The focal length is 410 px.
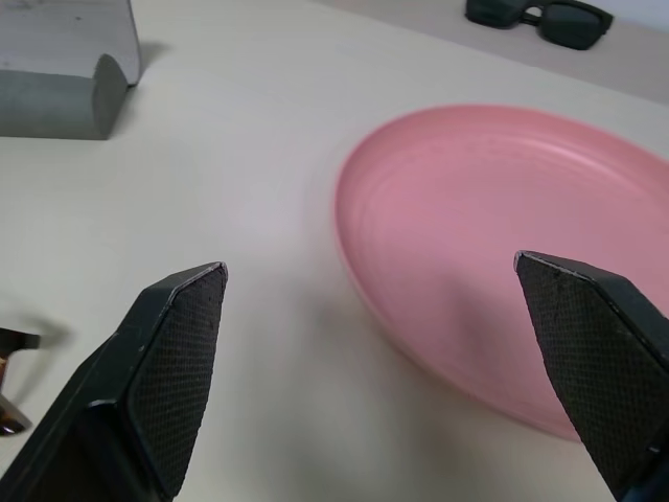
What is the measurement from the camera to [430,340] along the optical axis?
0.510 feet

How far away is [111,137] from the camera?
0.238 meters

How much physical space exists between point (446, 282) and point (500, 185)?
8.6 centimetres

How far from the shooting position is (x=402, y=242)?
0.193 meters

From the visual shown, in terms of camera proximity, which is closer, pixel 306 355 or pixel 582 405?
pixel 582 405

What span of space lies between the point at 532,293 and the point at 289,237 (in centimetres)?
11.8

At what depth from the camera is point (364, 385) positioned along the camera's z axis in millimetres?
146

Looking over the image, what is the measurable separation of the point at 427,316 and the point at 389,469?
0.058 metres

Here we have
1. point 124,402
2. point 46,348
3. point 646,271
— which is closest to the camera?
point 124,402

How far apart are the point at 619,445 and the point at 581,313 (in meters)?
0.022

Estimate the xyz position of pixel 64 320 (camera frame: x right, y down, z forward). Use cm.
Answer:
(-10.1, 2.7, 15.5)

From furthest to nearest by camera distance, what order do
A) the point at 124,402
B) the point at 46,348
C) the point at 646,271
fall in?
the point at 646,271, the point at 46,348, the point at 124,402

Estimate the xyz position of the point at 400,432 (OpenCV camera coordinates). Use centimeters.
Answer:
(2.3, 6.0, 13.6)

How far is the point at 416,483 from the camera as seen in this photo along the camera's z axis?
0.125m

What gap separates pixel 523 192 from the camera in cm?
22.8

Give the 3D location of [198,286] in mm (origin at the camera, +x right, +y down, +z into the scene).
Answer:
(-27, 7, 84)

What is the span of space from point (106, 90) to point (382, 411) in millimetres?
235

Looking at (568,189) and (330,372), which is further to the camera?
(568,189)

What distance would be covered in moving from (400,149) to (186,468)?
200mm

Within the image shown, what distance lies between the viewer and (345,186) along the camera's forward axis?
0.203 m

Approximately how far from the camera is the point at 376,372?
0.149m

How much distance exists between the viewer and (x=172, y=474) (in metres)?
0.068

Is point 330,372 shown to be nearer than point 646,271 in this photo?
Yes
